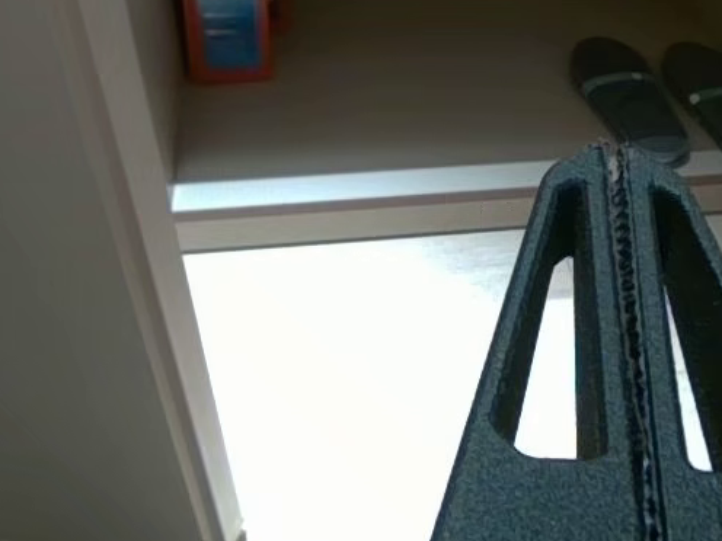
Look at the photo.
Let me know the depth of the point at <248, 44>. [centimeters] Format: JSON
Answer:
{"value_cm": 127.3}
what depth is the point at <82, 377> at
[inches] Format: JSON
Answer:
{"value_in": 28.4}
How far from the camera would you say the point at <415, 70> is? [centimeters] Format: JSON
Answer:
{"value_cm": 131.7}
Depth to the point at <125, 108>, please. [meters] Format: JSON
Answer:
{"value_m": 0.573}
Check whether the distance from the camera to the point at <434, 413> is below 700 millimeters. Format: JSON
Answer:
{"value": false}
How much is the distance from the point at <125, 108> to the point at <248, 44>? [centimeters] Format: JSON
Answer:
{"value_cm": 72.9}
